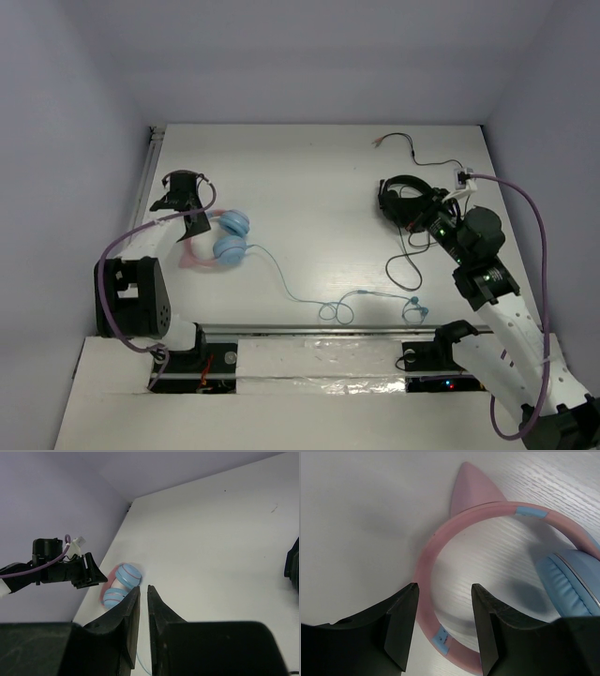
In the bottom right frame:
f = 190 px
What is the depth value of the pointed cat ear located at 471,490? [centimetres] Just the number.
17.1
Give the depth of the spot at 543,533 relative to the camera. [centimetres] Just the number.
17.8
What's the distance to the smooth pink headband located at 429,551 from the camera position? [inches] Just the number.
7.0
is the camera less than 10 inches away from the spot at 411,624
yes
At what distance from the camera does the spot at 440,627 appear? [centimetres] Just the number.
20.7
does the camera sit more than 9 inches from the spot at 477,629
no
